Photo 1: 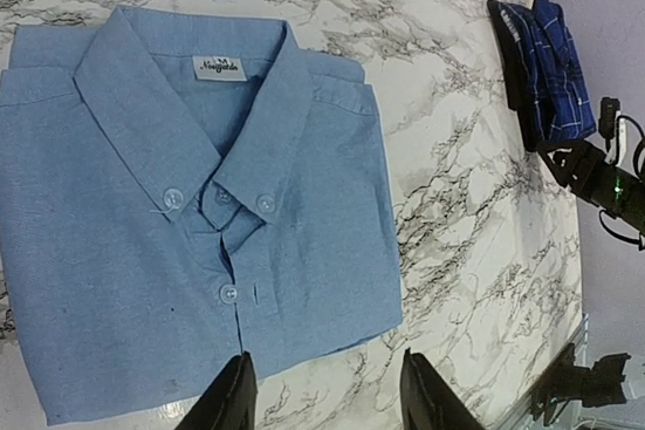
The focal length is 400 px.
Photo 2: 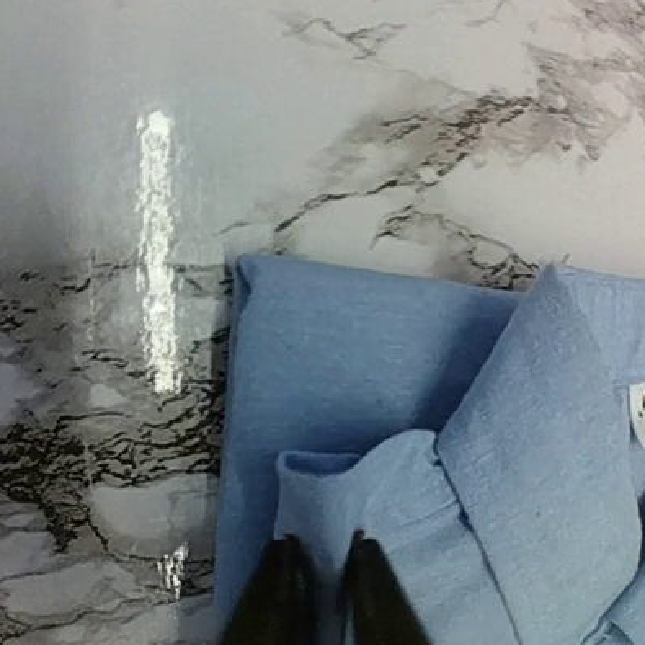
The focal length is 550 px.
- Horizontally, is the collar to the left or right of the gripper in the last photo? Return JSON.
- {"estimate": "right"}
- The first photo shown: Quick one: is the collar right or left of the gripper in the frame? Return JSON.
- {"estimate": "left"}
